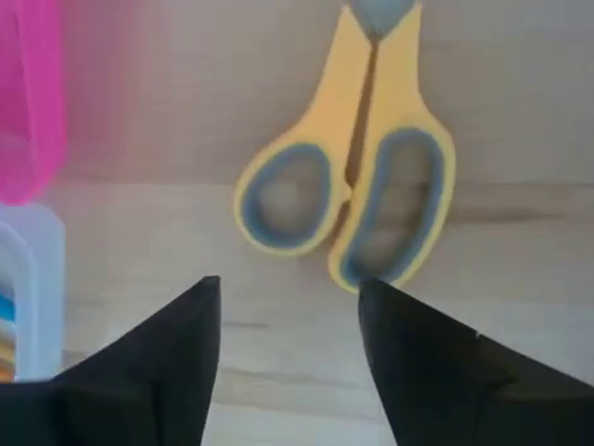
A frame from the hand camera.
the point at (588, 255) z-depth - 160 millimeters.
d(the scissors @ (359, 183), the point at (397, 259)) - 35 millimeters.
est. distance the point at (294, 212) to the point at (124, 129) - 76 millimeters.
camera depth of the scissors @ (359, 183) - 153 millimeters.
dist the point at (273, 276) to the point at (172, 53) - 98 millimeters.
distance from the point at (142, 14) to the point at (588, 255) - 181 millimeters.
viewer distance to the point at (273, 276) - 181 millimeters.
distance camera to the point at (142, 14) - 143 millimeters.
